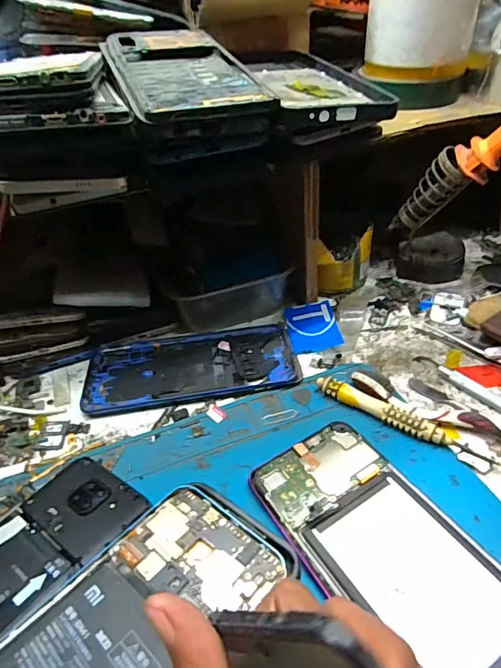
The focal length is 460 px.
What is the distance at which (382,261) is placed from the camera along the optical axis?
47.0 centimetres

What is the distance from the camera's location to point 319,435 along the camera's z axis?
28.7 centimetres

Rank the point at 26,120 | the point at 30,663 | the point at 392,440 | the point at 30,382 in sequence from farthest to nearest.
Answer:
the point at 30,382, the point at 392,440, the point at 26,120, the point at 30,663

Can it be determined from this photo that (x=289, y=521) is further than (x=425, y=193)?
No

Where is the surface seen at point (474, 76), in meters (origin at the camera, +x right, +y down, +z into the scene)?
(0.187, -0.215, 0.382)

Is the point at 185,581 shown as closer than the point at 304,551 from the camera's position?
Yes

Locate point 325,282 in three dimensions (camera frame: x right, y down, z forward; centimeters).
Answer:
(6.8, -4.7, 41.4)

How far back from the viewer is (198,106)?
0.756 feet

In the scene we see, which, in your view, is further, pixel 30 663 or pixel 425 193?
pixel 425 193

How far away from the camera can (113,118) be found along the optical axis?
0.23 meters

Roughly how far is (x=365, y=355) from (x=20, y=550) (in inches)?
10.41

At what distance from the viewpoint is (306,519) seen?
0.24 metres

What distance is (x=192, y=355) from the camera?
0.37 m

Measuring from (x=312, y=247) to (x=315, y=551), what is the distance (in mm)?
233

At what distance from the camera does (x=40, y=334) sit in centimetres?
35.8

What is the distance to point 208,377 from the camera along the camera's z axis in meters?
0.35

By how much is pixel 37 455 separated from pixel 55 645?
150 millimetres

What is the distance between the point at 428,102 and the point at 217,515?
1.211 ft

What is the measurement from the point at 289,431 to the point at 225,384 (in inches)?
2.54

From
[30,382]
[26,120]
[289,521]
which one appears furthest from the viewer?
[30,382]

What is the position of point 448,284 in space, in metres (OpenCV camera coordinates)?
(0.184, -0.046, 0.426)

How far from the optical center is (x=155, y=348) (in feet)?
1.25

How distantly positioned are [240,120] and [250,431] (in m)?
0.19
